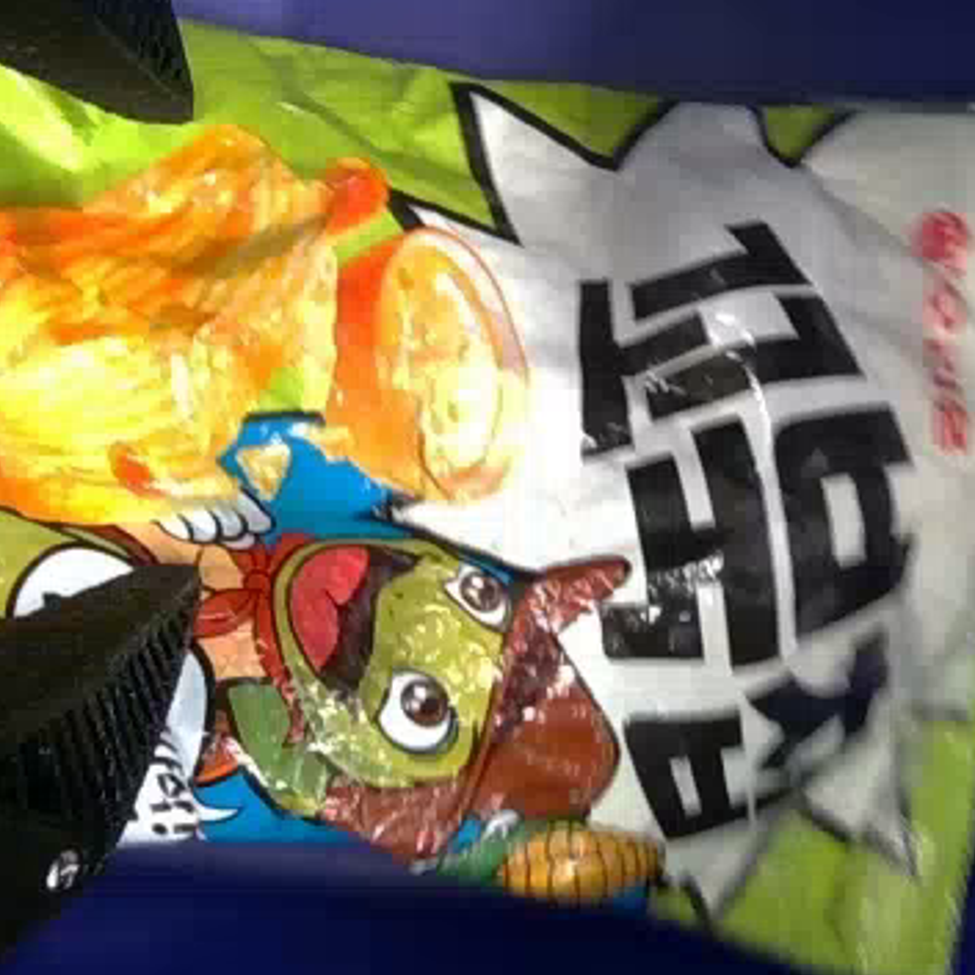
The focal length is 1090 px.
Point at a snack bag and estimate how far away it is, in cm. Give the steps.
Location: (586, 435)
Edge pixels: (291, 839), (422, 69)
Size in pixels = √((422 − 291)² + (839 − 69)²) = 781 px
Actual size ≈ 14.1 cm
Distance from the camera = focal length × actual size ÷ size in pixels = 1090 × 14.1 ÷ 781 = 19.7 cm
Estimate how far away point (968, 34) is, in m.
0.231
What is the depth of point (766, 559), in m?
0.186
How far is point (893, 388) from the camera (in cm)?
19.6
